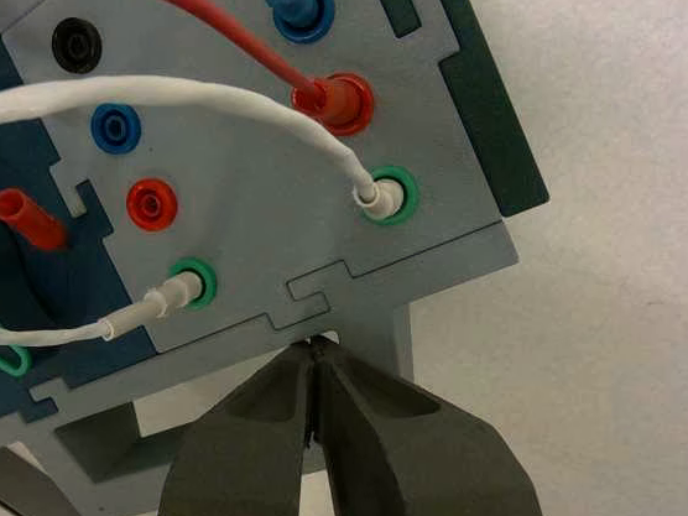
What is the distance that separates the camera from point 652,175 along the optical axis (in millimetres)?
192

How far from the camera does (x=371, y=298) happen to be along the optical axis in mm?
126

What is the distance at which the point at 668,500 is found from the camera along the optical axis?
217mm

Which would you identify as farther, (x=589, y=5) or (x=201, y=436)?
(x=589, y=5)

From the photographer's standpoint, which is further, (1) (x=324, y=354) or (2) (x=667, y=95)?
(2) (x=667, y=95)

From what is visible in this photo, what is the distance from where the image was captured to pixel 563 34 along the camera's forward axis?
186 millimetres

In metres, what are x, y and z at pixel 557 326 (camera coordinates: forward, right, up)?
(0.210, 0.080, -0.026)

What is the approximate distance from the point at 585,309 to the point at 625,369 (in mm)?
27

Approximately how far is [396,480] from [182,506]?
1.15 inches

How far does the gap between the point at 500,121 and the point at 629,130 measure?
0.101 metres

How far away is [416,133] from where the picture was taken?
4.58 inches

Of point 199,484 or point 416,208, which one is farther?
point 416,208

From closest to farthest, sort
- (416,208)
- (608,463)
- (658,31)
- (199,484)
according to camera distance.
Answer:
(199,484) < (416,208) < (658,31) < (608,463)

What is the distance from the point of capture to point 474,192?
0.385ft

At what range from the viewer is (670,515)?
0.716 feet

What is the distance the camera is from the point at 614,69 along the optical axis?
186 mm

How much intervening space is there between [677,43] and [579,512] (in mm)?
179

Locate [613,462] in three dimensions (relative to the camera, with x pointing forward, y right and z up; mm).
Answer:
(218, 104, -80)

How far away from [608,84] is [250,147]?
13.2 cm

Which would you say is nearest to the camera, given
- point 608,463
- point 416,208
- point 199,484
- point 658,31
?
point 199,484

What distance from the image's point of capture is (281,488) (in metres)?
0.070

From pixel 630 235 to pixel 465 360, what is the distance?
7.5cm

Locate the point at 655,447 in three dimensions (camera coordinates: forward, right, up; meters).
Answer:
(0.213, 0.117, -0.072)
